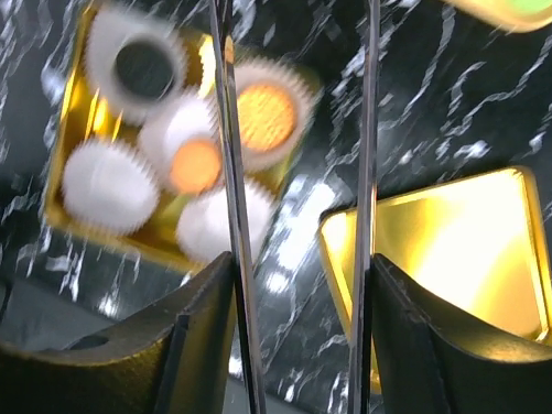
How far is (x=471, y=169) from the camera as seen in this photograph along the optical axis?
0.336 metres

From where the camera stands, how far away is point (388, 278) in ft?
0.372

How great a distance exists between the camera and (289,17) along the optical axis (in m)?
0.323

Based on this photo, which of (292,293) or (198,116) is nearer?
(198,116)

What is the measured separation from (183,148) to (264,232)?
0.091 m

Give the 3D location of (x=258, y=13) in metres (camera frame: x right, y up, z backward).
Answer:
(-0.013, 0.146, -0.325)

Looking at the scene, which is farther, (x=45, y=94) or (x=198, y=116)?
(x=45, y=94)

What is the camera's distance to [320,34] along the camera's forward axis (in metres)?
0.323

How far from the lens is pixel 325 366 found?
405mm

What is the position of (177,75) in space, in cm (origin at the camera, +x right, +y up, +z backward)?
(-7.1, 9.6, -32.0)

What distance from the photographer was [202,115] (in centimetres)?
32.0

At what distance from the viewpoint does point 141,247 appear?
13.80 inches

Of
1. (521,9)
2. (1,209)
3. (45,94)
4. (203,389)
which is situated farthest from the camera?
(1,209)

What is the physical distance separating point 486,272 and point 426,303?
30.5cm

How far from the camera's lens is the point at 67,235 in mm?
399

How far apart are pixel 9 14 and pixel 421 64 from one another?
323mm

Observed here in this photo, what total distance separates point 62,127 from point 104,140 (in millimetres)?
30

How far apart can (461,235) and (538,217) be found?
6.0cm

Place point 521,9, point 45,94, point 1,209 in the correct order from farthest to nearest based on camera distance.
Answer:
point 1,209, point 45,94, point 521,9

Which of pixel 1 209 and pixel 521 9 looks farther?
pixel 1 209

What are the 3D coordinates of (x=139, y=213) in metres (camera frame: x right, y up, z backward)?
(-0.108, -0.005, -0.351)

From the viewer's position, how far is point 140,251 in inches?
13.66

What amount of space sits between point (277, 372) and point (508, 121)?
0.302 metres
